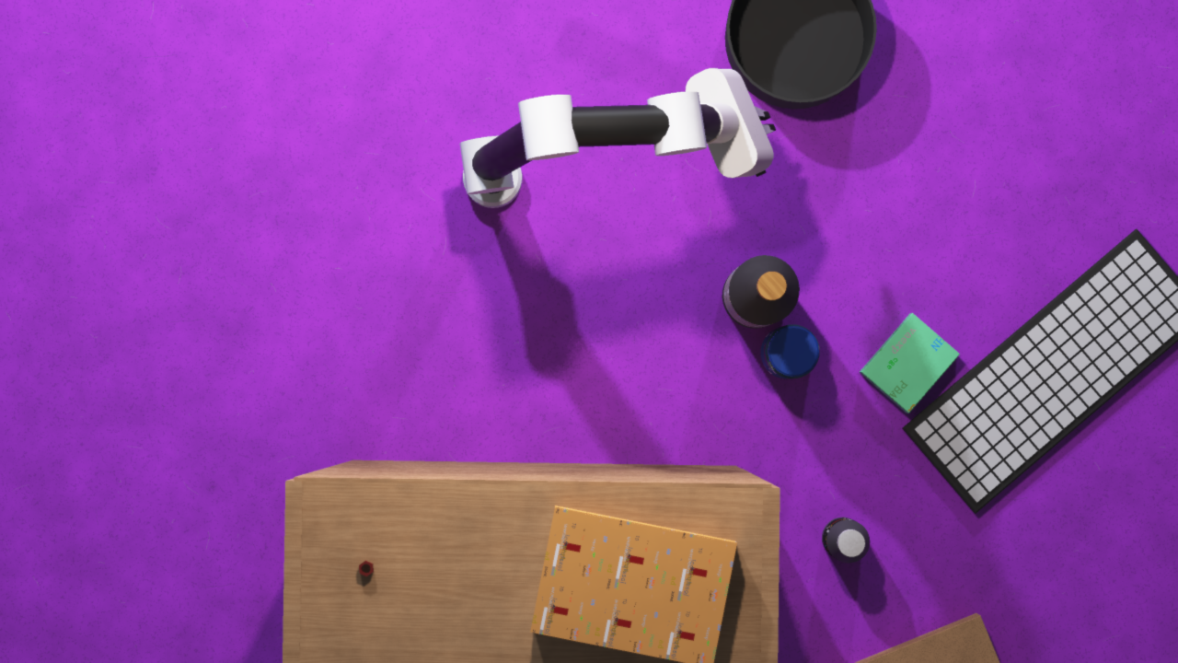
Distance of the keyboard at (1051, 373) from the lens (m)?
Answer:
3.08
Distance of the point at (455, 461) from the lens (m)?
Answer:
3.09
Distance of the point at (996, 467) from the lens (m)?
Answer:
3.08
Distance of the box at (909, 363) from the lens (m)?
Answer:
3.07
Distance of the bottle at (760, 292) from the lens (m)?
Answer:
2.80
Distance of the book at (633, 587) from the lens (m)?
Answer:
2.46
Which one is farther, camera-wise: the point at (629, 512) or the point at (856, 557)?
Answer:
point at (856, 557)
